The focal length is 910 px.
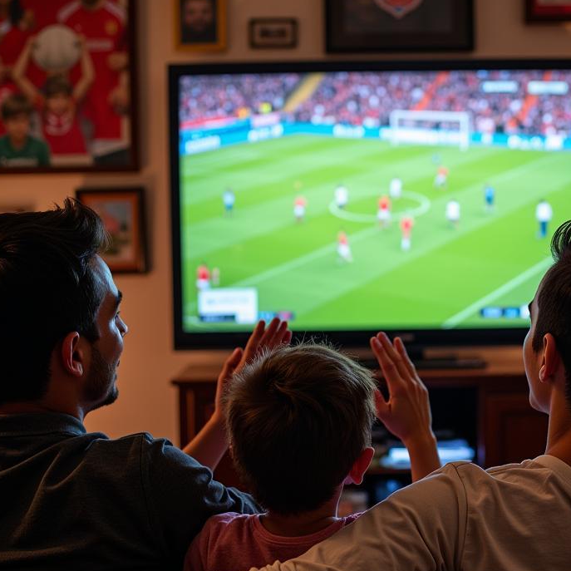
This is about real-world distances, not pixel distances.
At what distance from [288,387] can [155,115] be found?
3187 millimetres

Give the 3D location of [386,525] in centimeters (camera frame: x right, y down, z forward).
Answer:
(11, 27, 99)

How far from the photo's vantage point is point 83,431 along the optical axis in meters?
1.26

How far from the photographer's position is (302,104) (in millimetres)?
3912

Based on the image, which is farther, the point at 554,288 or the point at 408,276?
the point at 408,276

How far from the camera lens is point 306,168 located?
12.9 ft

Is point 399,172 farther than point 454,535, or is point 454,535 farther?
point 399,172

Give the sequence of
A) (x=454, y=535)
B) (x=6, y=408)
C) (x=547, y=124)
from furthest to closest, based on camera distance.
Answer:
1. (x=547, y=124)
2. (x=6, y=408)
3. (x=454, y=535)

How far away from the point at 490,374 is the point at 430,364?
0.89ft

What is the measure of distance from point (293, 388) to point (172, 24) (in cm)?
329

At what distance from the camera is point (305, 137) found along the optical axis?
393 centimetres

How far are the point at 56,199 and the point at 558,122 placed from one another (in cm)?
221

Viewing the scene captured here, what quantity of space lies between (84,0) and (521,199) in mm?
2101

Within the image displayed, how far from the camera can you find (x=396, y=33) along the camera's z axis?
398 centimetres

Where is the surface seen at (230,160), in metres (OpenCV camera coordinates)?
(-0.23, -0.54, 3.95)

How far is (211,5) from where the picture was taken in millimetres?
4029

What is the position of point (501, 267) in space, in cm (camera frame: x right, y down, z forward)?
(93, -8, 388)

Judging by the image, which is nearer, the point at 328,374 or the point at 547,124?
the point at 328,374

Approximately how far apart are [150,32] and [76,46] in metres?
0.33

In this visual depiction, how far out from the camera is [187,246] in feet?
13.0

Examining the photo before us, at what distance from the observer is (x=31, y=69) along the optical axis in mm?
4117

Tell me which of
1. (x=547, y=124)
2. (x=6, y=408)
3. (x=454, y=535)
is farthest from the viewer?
(x=547, y=124)

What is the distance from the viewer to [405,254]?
154 inches
